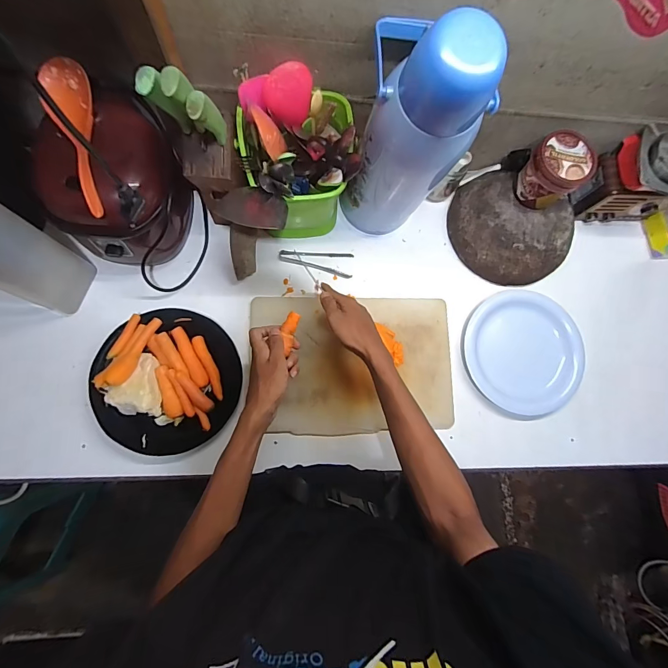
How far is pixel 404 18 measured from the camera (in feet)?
1.389

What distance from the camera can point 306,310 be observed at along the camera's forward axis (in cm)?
66.2

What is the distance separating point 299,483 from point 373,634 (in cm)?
22.0

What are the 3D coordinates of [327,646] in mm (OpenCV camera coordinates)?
(-4, 203, 243)

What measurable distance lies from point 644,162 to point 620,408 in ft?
1.424

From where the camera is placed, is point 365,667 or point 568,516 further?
point 568,516

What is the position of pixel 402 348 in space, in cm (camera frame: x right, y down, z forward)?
(12.1, 2.6, 65.7)

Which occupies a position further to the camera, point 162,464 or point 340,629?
point 162,464

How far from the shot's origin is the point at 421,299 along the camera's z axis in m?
0.671

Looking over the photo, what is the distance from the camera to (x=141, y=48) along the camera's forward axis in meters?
0.403

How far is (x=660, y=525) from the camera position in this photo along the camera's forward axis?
1.439 metres

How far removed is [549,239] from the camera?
0.668 meters

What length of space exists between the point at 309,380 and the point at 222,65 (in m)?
0.475

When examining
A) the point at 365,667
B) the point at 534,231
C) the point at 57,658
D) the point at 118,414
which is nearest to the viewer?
the point at 365,667

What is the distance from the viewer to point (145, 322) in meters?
0.604

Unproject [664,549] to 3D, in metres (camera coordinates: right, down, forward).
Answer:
(1.248, 0.814, 1.415)

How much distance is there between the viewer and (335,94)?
52.5 centimetres

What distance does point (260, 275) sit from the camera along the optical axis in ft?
2.180

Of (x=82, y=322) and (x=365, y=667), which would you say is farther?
(x=82, y=322)

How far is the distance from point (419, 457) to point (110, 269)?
0.587m

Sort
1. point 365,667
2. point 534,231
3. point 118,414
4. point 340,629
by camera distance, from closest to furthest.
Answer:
point 365,667, point 340,629, point 118,414, point 534,231

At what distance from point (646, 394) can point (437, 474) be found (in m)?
0.544

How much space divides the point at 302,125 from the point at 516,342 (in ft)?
1.674
